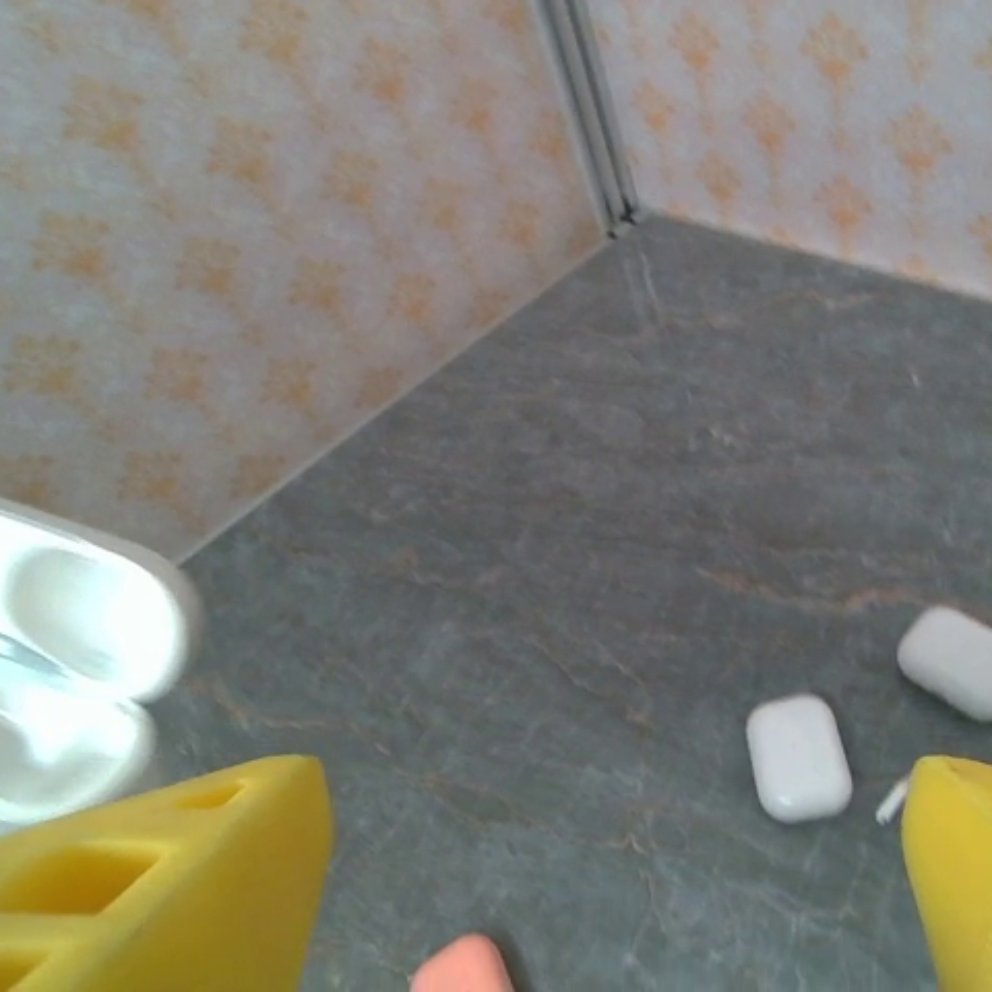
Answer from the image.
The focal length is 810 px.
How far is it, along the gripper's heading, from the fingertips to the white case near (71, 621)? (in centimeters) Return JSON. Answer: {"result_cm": 2.9}
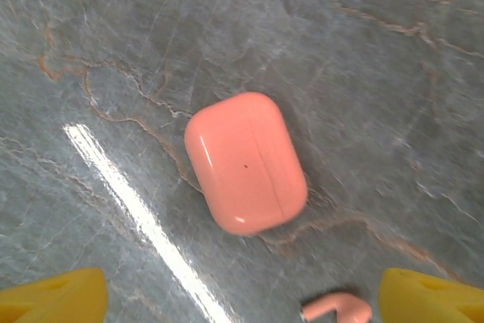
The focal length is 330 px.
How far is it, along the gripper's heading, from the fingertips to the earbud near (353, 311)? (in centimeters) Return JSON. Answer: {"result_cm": 3.7}
